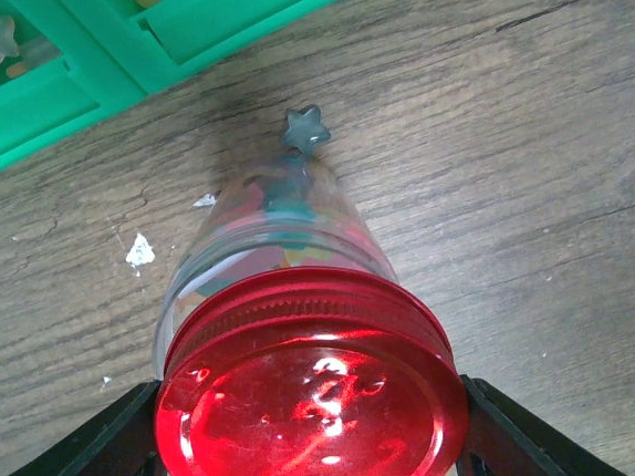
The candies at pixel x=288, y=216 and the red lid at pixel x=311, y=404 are 5.3 cm apart.
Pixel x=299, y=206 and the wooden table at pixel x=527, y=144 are 13.9 cm apart.
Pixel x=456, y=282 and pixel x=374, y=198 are 6.5 cm apart.
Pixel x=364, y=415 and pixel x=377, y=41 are 16.1 cm apart.
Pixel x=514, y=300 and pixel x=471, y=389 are 17.1 cm apart.
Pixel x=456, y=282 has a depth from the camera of 23.1 cm.
